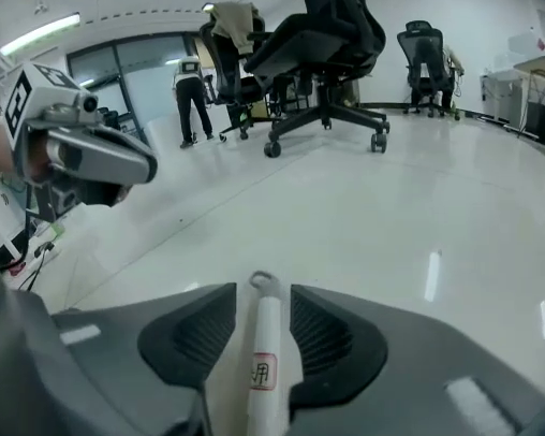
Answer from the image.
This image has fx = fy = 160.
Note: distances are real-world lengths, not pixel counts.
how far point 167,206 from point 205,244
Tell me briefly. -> A string stretched from point 167,206 to point 205,244 would measure 26.6cm.
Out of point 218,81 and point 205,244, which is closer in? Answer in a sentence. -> Between point 218,81 and point 205,244, the one that comes first in depth is point 205,244.
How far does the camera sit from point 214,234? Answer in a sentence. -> Relative to the camera, point 214,234 sits at a depth of 28.2cm.
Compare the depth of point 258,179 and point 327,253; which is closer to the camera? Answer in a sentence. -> Between point 258,179 and point 327,253, the one more in the foreground is point 327,253.
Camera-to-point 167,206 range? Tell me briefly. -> From the viewpoint of this photo, point 167,206 is 42.7cm away.
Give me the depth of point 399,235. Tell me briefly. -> The camera sees point 399,235 at a depth of 20.1cm.
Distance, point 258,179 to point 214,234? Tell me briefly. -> A string stretched from point 258,179 to point 214,234 would measure 23.0cm.
